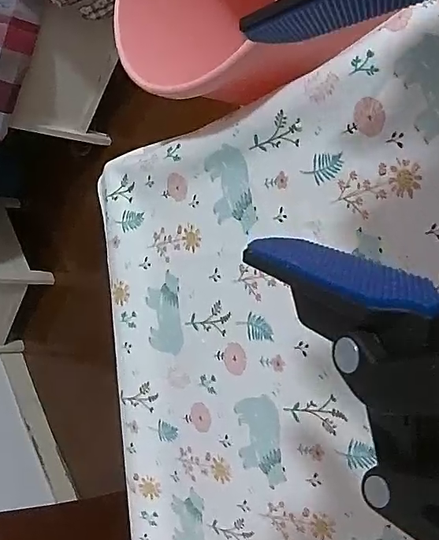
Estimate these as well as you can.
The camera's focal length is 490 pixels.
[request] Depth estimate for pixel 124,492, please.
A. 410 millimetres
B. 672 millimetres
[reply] B
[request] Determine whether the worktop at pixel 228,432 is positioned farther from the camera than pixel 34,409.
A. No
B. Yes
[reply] A
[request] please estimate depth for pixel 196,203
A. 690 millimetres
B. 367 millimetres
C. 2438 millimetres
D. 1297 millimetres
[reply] B
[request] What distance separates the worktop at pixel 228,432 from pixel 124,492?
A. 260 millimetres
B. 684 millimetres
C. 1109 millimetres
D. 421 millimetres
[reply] D
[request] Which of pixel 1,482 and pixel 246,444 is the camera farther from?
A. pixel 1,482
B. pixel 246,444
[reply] A
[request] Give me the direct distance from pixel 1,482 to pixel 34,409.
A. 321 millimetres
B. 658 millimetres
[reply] A
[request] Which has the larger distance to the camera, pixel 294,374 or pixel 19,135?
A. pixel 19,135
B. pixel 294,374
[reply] A
